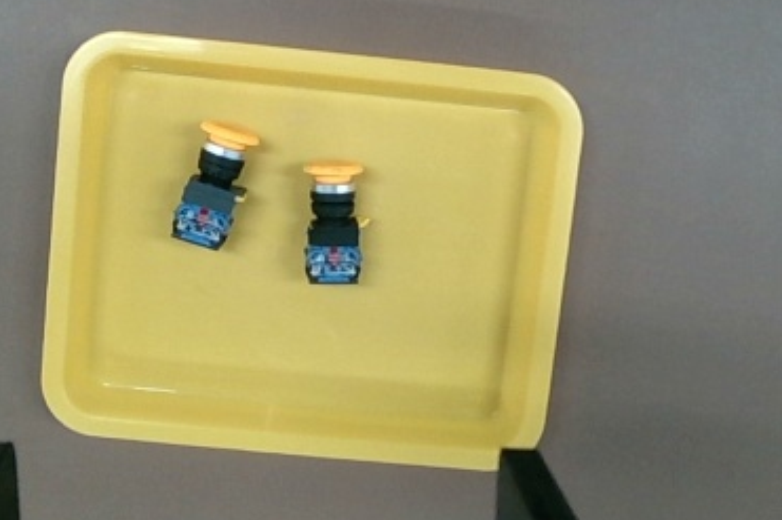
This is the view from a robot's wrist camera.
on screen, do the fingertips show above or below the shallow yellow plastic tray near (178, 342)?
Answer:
Below.
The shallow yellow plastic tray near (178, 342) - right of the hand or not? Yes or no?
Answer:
No.
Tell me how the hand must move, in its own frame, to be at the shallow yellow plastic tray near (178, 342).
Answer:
84 millimeters left, then 102 millimeters down, then 387 millimeters forward.
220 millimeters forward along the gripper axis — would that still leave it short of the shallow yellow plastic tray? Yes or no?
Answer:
Yes.
